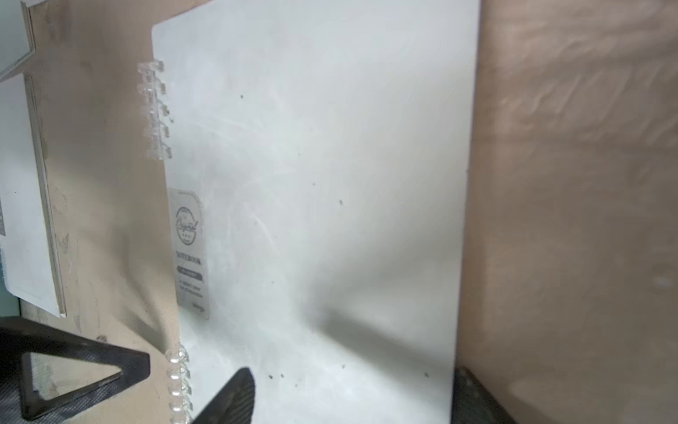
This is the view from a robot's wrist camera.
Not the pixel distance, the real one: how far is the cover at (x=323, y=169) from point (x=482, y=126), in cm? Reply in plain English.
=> The actual distance between the cover at (x=323, y=169) and point (x=482, y=126) is close to 5.3 cm.
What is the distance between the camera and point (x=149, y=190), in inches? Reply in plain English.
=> From where the picture was taken, point (x=149, y=190) is about 7.3 in away.
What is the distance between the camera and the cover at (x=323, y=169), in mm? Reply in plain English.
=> The cover at (x=323, y=169) lies at roughly 107 mm from the camera.
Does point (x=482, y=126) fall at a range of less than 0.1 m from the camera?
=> Yes.
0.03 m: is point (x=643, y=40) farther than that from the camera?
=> Yes.
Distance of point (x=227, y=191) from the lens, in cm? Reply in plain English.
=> The z-distance from the camera to point (x=227, y=191) is 13.8 cm.
